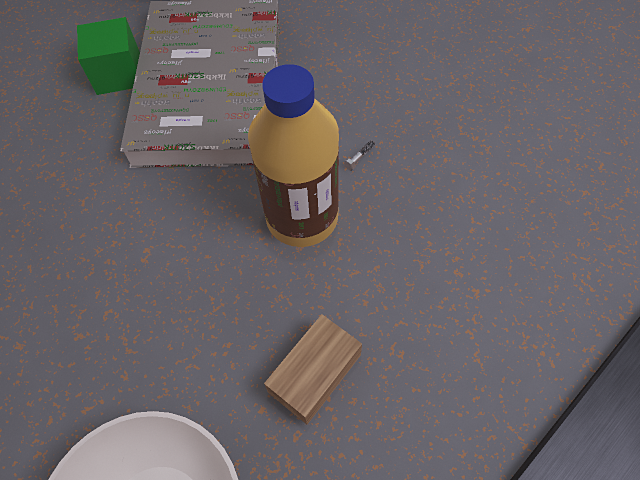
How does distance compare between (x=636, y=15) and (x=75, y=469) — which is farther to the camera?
(x=636, y=15)

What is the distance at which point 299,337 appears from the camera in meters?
0.408

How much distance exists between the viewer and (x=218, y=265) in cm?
43.8

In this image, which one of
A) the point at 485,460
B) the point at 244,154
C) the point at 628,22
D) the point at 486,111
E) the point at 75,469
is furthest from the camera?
the point at 628,22

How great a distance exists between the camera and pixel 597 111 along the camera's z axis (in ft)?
1.642

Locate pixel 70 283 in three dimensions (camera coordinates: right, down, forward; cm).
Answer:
(-19.3, 3.4, 43.4)

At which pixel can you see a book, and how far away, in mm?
(200, 82), 496 mm

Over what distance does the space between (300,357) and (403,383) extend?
7.6 centimetres

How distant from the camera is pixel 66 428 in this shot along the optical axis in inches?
15.04

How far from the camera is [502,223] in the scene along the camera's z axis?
1.473 feet

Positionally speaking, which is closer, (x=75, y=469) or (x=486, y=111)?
(x=75, y=469)

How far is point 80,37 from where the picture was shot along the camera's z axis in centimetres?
49.9

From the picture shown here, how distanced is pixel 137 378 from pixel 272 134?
198 millimetres

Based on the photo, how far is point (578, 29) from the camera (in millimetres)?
549

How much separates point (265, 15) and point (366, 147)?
0.172m

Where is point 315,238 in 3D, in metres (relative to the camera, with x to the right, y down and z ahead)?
(-0.003, -0.001, 0.436)

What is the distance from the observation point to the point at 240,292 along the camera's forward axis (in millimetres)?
426

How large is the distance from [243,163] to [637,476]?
0.363m

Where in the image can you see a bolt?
(358, 155)
